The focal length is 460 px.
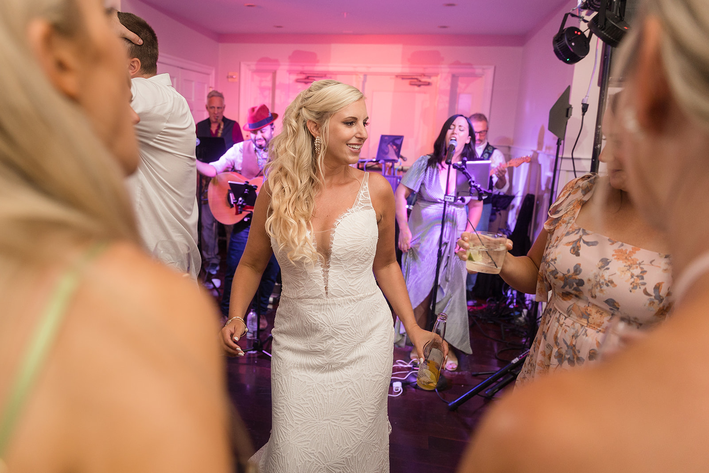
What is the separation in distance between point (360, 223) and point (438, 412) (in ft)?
5.76

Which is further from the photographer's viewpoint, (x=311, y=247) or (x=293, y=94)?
(x=293, y=94)

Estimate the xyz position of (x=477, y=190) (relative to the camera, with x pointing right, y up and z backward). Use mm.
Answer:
(1059, 393, -3912)

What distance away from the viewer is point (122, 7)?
6043 millimetres

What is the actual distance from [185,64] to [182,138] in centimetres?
638

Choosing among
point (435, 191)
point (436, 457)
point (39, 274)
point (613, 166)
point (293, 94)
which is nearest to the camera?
point (39, 274)

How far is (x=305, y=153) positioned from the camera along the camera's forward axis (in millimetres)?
2146

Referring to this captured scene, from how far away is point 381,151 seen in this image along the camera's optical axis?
22.8ft

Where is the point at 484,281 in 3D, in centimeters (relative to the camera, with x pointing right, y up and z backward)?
(159, -55, -559)

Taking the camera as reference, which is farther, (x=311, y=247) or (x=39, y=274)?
(x=311, y=247)

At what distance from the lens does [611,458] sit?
0.38 meters

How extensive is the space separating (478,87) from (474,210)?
4601 millimetres

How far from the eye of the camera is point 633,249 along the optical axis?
4.56ft

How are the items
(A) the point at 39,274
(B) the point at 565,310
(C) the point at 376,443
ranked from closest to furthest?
(A) the point at 39,274
(B) the point at 565,310
(C) the point at 376,443

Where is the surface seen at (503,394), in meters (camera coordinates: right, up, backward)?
(1.12, -1.18, -3.42)

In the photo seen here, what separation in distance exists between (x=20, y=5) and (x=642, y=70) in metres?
0.57

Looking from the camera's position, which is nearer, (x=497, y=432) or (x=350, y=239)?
(x=497, y=432)

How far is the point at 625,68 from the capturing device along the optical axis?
48 cm

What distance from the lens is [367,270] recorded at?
2.02m

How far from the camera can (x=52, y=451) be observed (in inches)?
15.0

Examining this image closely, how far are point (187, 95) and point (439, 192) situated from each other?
19.3 ft

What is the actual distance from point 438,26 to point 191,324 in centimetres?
785

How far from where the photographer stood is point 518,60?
304 inches
